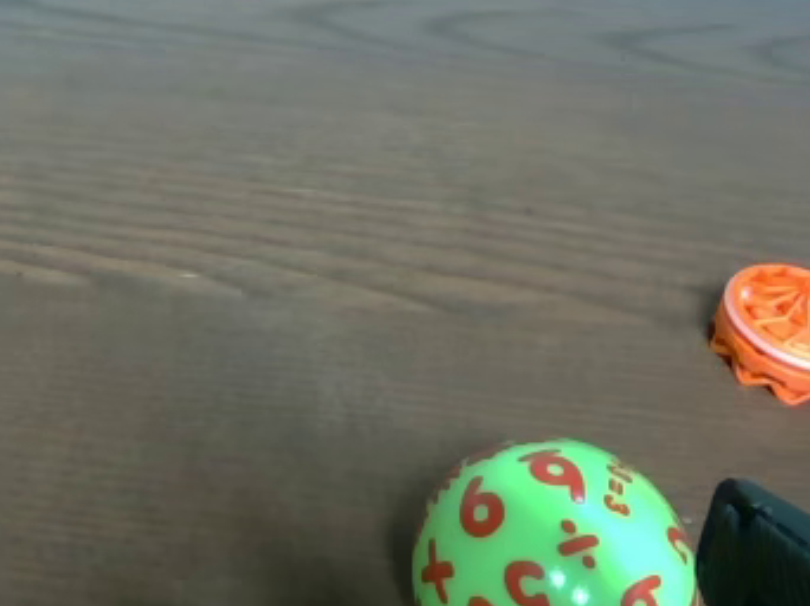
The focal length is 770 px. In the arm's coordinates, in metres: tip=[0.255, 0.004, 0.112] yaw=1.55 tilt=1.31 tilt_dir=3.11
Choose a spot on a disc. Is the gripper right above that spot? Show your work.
Disc: pixel (796, 325)
Going straight down, the gripper lands: below the image
Error right in the image ≈ 0.171 m
Error up in the image ≈ 0.136 m
Image right, in the arm's axes = (cos(yaw), sin(yaw)) = (cos(1.55), sin(1.55)) = (0.021, 1.000)
Image up, in the arm's axes = (-sin(yaw), cos(yaw)) = (-1.000, 0.021)
Move = error right × image right + error up × image up = 0.171 × (0.021, 1.000) + 0.136 × (-1.000, 0.021) = (-0.132, 0.174) m
Goal = tip + move = (0.255, 0.004) + (-0.132, 0.174) = (0.123, 0.178) m
Length of the move = √((-0.132)² + 0.174²) = 0.218 m
Lined up (within 0.02 m)? 0.218 ≥ 0.02, so no
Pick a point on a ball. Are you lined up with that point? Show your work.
Ball: pixel (555, 562)
Going straight down, the gripper lands: below the image
Error right in the image ≈ 0.052 m
Error up in the image ≈ 0.027 m
Image right, in the arm's axes = (cos(yaw), sin(yaw)) = (cos(1.55), sin(1.55)) = (0.021, 1.000)
Image up, in the arm's axes = (-sin(yaw), cos(yaw)) = (-1.000, 0.021)
Move = error right × image right + error up × image up = 0.052 × (0.021, 1.000) + 0.027 × (-1.000, 0.021) = (-0.026, 0.053) m
Goal = tip + move = (0.255, 0.004) + (-0.026, 0.053) = (0.229, 0.057) m
Length of the move = √((-0.026)² + 0.053²) = 0.059 m
Lined up (within 0.02 m)? 0.059 ≥ 0.02, so no
